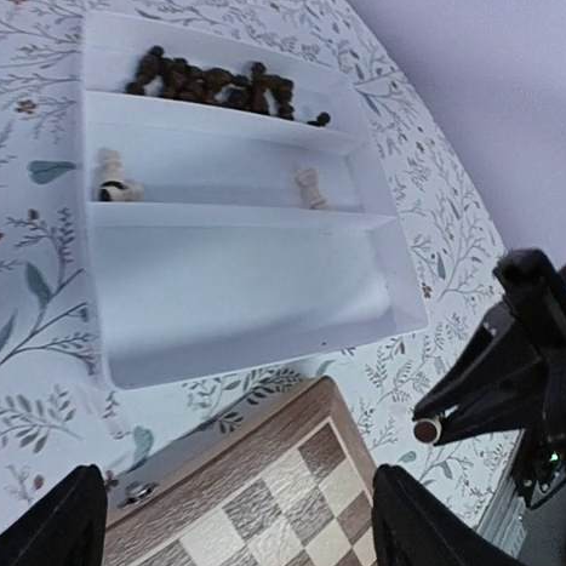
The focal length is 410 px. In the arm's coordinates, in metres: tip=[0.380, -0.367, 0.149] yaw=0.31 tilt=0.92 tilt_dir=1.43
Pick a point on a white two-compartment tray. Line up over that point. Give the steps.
White two-compartment tray: at (221, 276)
Where the gripper would land: (112, 451)
Gap right in the image ≈ 0.064 m
Gap up in the image ≈ 0.115 m
Image right, in the arm's axes = (cos(yaw), sin(yaw)) = (cos(0.31), sin(0.31)) = (0.952, 0.305)
Image up, in the arm's axes = (-sin(yaw), cos(yaw)) = (-0.305, 0.952)
Move = gap right × image right + gap up × image up = 0.064 × (0.952, 0.305) + 0.115 × (-0.305, 0.952) = (0.026, 0.129) m
Target = tip + move = (0.380, -0.367) + (0.026, 0.129) = (0.406, -0.238) m
Distance to move = √(0.026² + 0.129²) = 0.132 m
Already lined up (within 0.02 m)? 0.132 ≥ 0.02, so no
